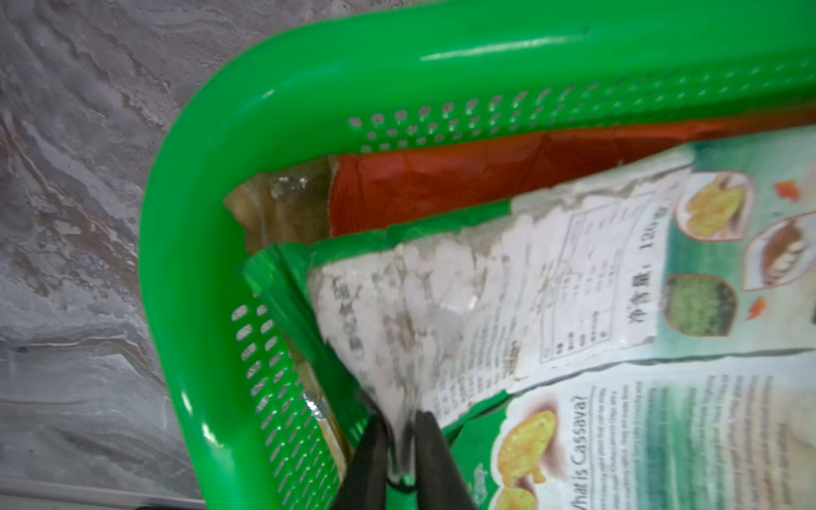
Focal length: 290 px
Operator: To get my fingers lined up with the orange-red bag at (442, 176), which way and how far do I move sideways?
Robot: right by 1.6 centimetres
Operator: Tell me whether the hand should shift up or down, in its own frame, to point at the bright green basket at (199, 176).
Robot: up
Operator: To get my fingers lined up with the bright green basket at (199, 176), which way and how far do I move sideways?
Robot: left by 5.5 centimetres
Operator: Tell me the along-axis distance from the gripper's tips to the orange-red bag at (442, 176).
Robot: 5.2 centimetres
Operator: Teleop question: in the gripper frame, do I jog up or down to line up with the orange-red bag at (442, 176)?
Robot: up
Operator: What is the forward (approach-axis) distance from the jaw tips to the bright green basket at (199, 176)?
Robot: 1.7 centimetres
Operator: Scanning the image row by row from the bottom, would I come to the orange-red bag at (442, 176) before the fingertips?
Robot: no
